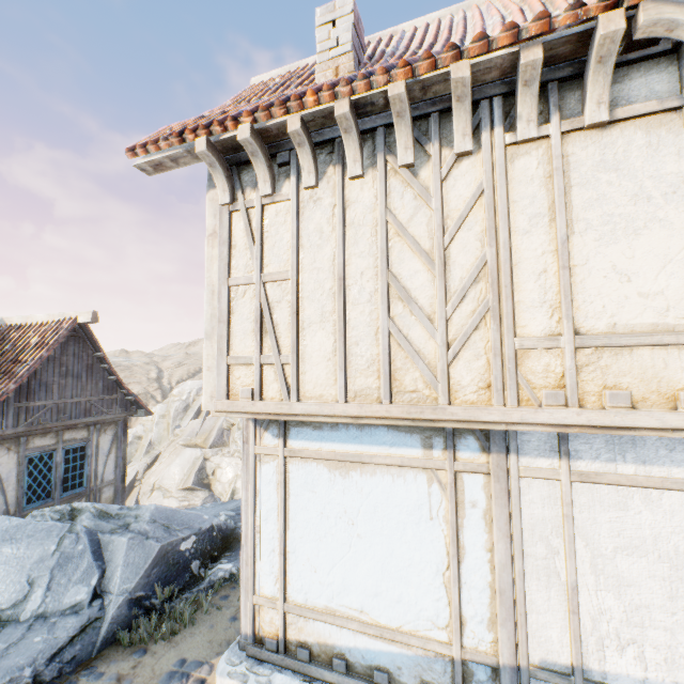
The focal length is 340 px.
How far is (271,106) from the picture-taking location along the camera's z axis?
11.3 ft

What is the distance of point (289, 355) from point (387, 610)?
2940 millimetres

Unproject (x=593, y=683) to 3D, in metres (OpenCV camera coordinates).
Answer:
(2.20, 2.99, 2.99)

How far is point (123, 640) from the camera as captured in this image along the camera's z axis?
5547 mm

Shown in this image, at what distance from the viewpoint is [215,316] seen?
160 inches

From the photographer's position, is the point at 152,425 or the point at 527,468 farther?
the point at 152,425

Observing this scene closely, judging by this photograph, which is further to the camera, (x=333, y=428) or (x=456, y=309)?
(x=333, y=428)

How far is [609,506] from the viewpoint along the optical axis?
307 cm

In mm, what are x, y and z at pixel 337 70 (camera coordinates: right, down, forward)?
(-62, -3489, 4387)

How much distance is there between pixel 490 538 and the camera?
3383mm

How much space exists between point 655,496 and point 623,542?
19.4 inches

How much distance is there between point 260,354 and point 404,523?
94.3 inches

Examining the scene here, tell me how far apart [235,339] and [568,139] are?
144 inches

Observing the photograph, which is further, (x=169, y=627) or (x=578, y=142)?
(x=169, y=627)

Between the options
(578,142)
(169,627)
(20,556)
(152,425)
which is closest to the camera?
(578,142)

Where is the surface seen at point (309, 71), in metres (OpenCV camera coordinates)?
(-0.54, -4.50, 5.68)

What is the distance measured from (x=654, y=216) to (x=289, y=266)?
10.4ft

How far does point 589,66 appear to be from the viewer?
2639 millimetres

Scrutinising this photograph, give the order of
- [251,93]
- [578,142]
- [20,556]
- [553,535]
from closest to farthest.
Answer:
[578,142] → [553,535] → [251,93] → [20,556]

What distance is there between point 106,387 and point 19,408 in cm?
225

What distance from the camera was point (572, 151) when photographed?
2846 mm

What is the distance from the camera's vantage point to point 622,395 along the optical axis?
257cm

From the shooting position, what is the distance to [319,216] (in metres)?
3.63
